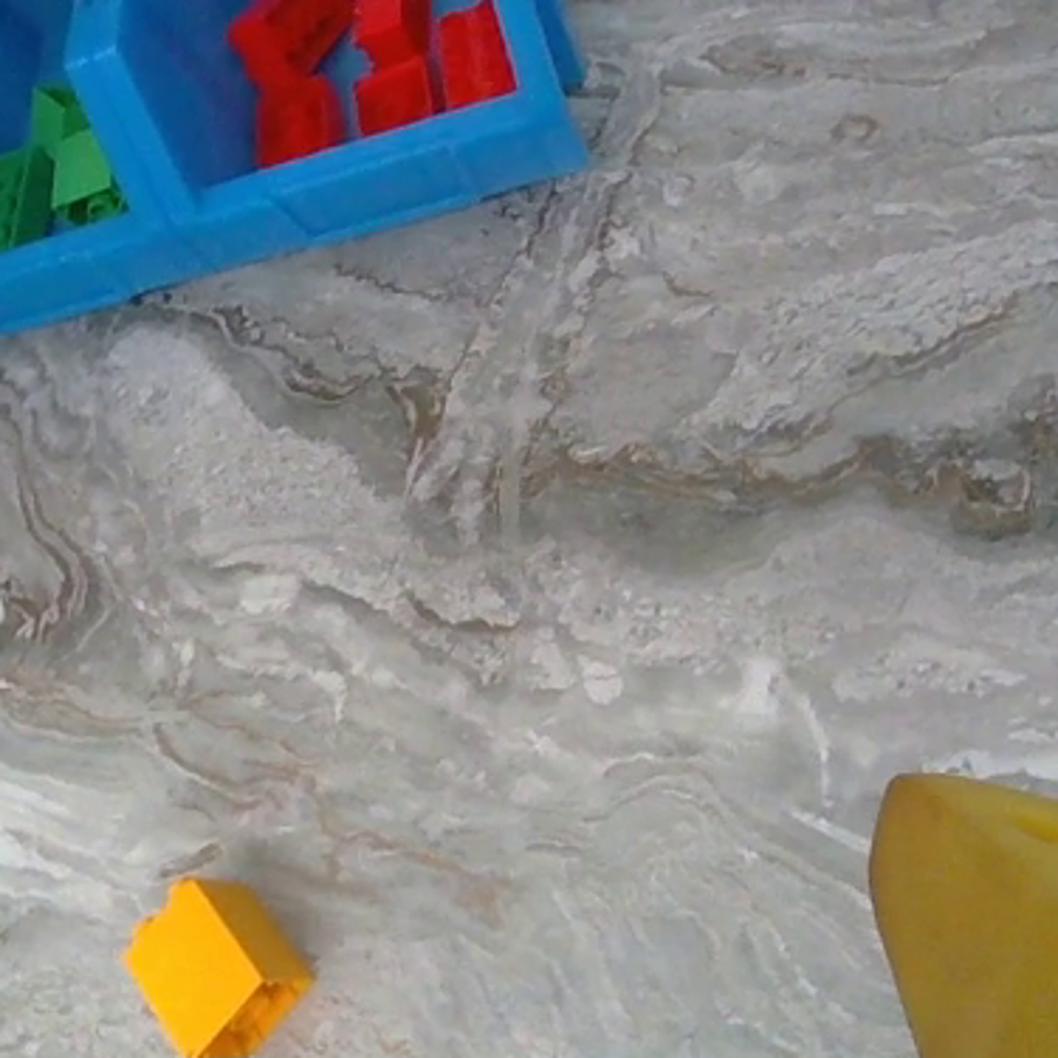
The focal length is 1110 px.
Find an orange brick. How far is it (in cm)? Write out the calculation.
Pixel: (213, 971)
Endpoints: (163, 906), (266, 1037)
Apparent size = sqrt((266 - 163)**2 + (1037 - 906)**2) = 167 px
True size ~ 5.1 cm
Distance from the camera = focal length * true size / apparent size = 1110 * 5.1 / 167 = 33.9 cm
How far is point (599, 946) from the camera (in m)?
0.302
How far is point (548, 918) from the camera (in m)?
0.311
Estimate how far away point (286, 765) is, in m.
0.363
